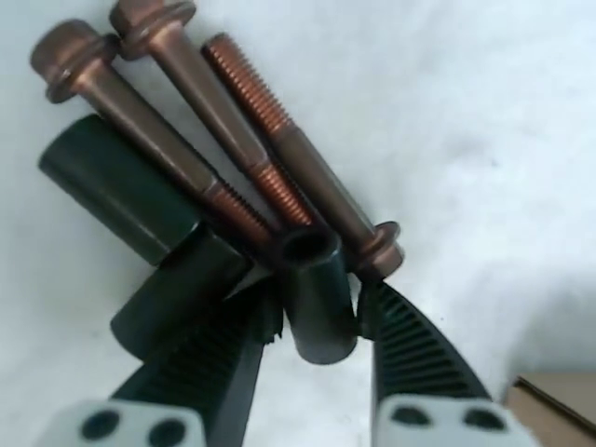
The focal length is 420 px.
1. What is the direct line distance between the short dark sleeve located at 316,280 and the point at 405,88?
A: 12.9 cm
B: 6.1 cm
C: 27.5 cm
B: 6.1 cm
2. what is distance of the point at 18,47 to the camera
A: 5.4 cm
B: 9.5 cm
C: 3.1 cm
B: 9.5 cm
3. Estimate how far from the lens the point at 154,182 is.
A: 9.4 cm
B: 17.5 cm
C: 5.0 cm
A: 9.4 cm
4. Is the short dark sleeve located at 316,280 located more distant from the camera compared to the point at 480,198?
A: No
B: Yes
A: No
5. Depth estimate for the point at 376,186, please.
A: 8.0 cm
B: 12.2 cm
B: 12.2 cm
